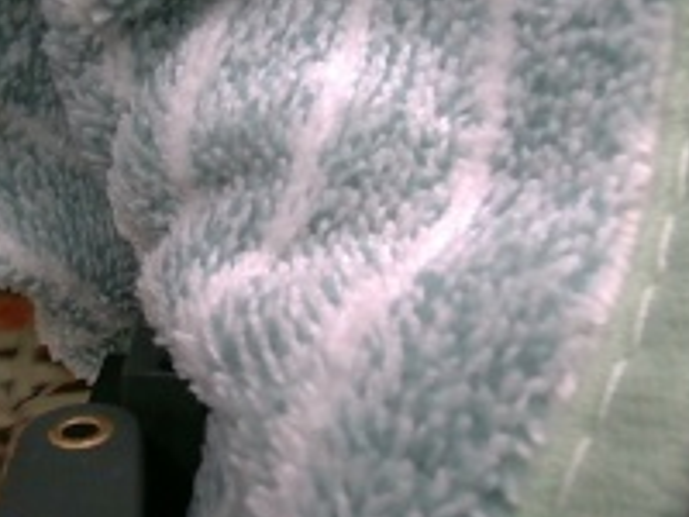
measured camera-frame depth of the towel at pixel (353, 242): 7 centimeters
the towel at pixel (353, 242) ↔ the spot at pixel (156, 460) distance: 4 centimeters
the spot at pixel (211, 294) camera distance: 7 centimeters
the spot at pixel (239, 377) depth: 7 centimeters
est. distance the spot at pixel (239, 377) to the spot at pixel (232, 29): 3 centimeters
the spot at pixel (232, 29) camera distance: 7 centimeters
